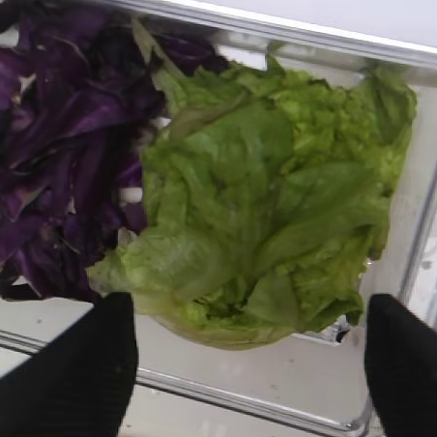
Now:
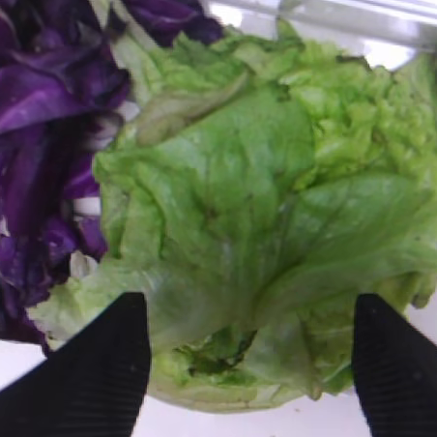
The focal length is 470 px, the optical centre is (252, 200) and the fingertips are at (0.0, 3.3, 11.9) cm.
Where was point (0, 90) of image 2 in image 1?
[77, 105]
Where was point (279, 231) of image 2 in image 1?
[270, 203]
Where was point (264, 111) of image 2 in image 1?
[257, 116]
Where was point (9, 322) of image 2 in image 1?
[68, 285]
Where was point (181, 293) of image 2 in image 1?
[200, 251]
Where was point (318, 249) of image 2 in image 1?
[299, 217]
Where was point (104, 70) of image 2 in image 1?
[147, 92]
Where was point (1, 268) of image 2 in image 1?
[67, 238]
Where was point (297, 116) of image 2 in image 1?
[280, 120]
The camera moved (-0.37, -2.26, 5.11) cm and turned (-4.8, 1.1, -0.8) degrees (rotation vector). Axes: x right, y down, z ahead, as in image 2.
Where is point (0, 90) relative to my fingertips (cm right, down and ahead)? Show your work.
In image 1: (77, 105)
Lens distortion: small
Without the rotation = (77, 105) rotated by (4.8, -1.1, 0.8) degrees = (64, 60)
Disparity in x = 64 - 0 = 64 px
Pixels from centre = 64 - 252 = -188 px
Depth = (focal length · move right - pixels from centre · move ahead) / disparity = (470 · (-0.37) - (-188) · 5.11) / 64 = (-173.9 - (-960.68)) / 64 = 786.78 / 64 = 12.3 cm
Right of the camera = (x - centre x) · depth / focal length = (0 - 252) · 12.3 / 470 = -6.6 cm
Down from the camera = (y - centre y) · depth / focal length = (90 - 200) · 12.3 / 470 = -2.9 cm
Offset = (right, down, depth) - fingertips = (-6.6, -2.9, 12.3) - (0.0, 3.3, 11.9) = (-6.6, -6.2, 0.4) cm
Between the fingers? no
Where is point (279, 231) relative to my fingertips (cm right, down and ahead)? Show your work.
In image 1: (270, 203)
Lens distortion: small
Without the rotation = (270, 203) rotated by (4.8, -1.1, 0.8) degrees = (261, 164)
Disparity in y = 164 - 231 = -67 px
Pixels from centre = 164 - 200 = -36 px
Depth = (focal length · move down - pixels from centre · move ahead) / disparity = (470 · (-2.26) - (-36) · 5.11) / (-67) = (-1062.2 - (-183.96)) / (-67) = -878.24 / (-67) = 13.1 cm
Right of the camera = (x - centre x) · depth / focal length = (279 - 252) · 13.1 / 470 = 0.8 cm
Down from the camera = (y - centre y) · depth / focal length = (231 - 200) · 13.1 / 470 = 0.9 cm
Offset = (right, down, depth) - fingertips = (0.8, 0.9, 13.1) - (0.0, 3.3, 11.9) = (0.8, -2.4, 1.2) cm
Between the fingers? no
